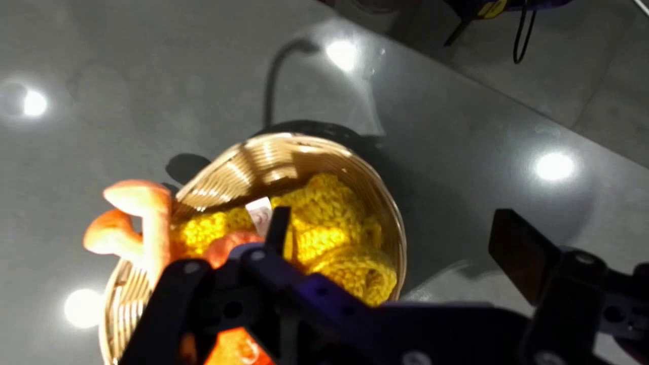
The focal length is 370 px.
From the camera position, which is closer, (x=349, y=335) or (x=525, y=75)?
(x=349, y=335)

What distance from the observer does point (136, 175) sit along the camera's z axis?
30.4 centimetres

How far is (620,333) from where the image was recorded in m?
0.12

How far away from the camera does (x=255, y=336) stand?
11.2cm

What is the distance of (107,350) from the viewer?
0.25 metres

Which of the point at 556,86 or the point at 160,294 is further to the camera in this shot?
the point at 556,86

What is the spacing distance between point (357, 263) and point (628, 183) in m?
0.23

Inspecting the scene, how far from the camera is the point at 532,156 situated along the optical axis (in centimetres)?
28.5

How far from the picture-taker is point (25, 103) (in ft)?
1.00

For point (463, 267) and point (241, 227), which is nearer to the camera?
point (241, 227)

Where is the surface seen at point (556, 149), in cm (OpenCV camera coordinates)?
(17.6, -2.6, 28.4)

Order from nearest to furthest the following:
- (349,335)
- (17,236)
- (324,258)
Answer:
(349,335) → (324,258) → (17,236)

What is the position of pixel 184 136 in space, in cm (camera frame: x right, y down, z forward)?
(-11.4, -3.8, 30.1)

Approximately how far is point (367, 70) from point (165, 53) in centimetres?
16.3

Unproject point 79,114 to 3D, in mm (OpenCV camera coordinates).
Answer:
(-201, -56, 304)

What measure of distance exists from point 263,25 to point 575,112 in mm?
923

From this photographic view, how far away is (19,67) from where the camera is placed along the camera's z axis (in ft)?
1.00

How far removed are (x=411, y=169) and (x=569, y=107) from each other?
2.799 feet

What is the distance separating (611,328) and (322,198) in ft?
0.49

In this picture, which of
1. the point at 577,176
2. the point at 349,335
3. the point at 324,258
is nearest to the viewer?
the point at 349,335

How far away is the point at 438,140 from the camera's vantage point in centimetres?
29.0

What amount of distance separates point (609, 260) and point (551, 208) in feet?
0.19

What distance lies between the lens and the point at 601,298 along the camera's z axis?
90 millimetres
